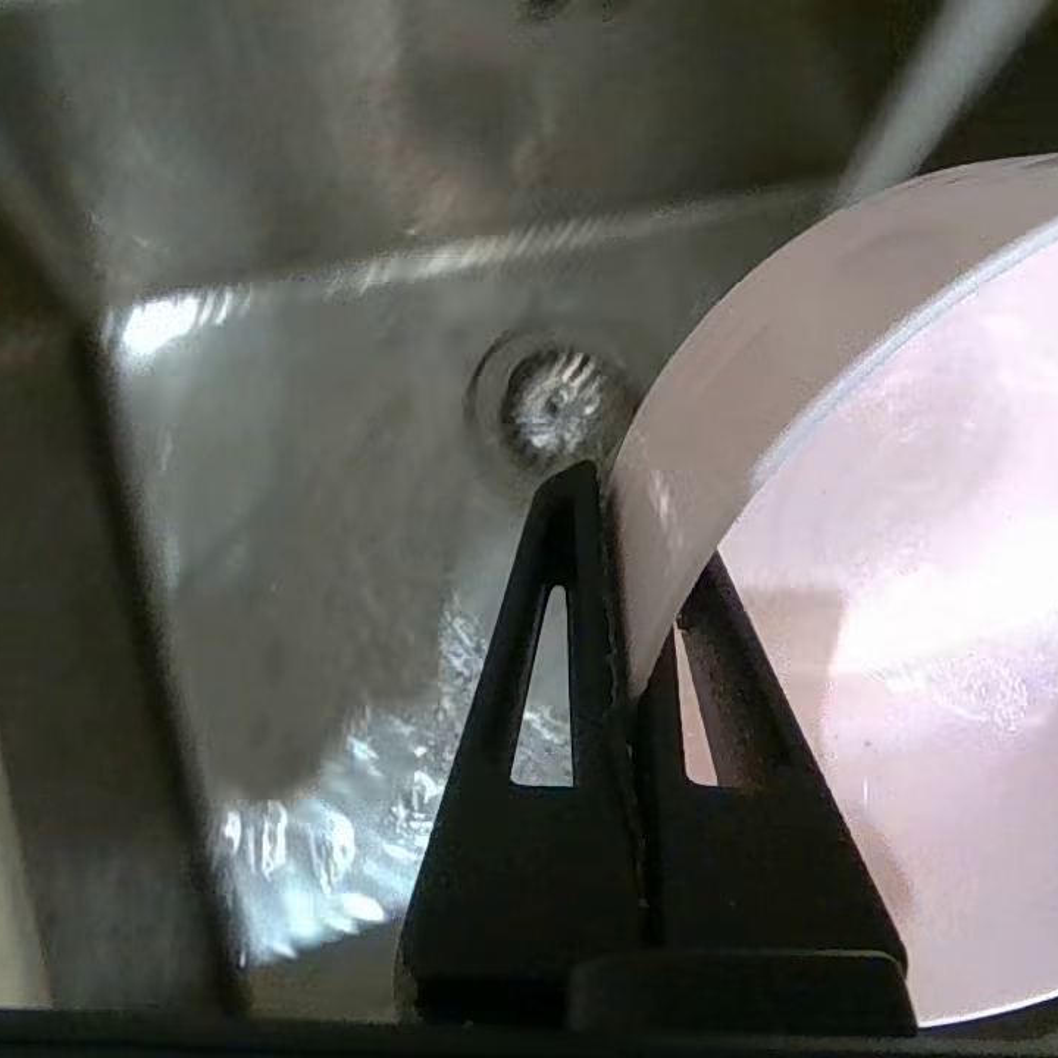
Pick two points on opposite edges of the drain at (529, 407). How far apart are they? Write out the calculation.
Real size ≈ 9.4 cm
Edges: (470, 421), (629, 385)
Size in the image = √((629 − 470)² + (421 − 385)²) = 163 px
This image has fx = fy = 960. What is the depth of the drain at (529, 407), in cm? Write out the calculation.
Distance = focal length × real size ÷ size in the image = 960 × 9.4 ÷ 163 = 55.4 cm
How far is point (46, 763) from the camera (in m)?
0.293
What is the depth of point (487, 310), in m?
0.544
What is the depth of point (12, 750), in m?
0.271
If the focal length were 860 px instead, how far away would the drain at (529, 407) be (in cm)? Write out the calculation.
Distance = focal length × real size ÷ size in the image = 860 × 9.4 ÷ 163 = 49.6 cm
